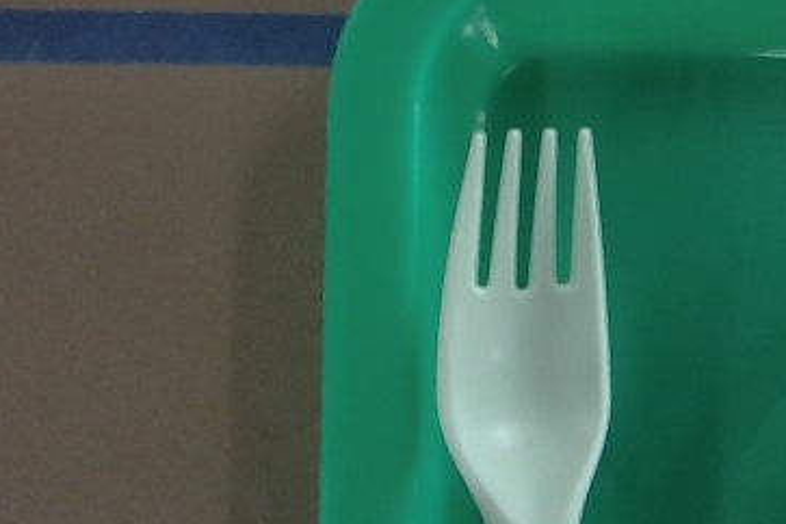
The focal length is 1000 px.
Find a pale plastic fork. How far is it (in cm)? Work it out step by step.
Location: (527, 364)
Opposite edges: (438, 407), (609, 407)
Size in the image = 609 - 438 = 171 px
Physical size ≈ 2.5 cm
Depth = focal length × physical size / size in the image = 1000 × 2.5 / 171 = 14.6 cm
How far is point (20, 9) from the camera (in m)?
0.19
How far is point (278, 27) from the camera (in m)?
0.19
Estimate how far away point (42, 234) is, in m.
0.19
